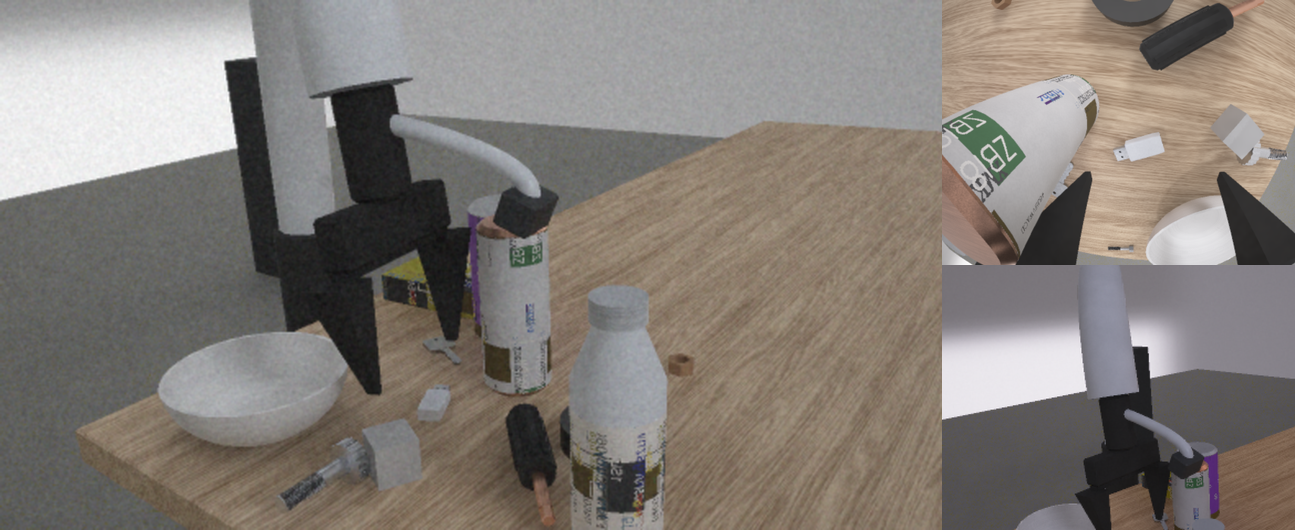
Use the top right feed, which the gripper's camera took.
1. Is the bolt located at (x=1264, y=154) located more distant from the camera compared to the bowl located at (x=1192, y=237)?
No.
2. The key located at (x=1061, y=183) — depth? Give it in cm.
Approximately 19.0 cm.
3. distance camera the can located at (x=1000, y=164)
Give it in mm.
The depth is 42 mm.
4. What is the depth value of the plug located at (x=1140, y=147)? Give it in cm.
Depth: 15.6 cm.
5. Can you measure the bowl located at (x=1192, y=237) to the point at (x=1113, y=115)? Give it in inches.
Close to 7.7 in.
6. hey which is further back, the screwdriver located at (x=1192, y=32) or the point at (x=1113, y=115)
Looks like the point at (x=1113, y=115).
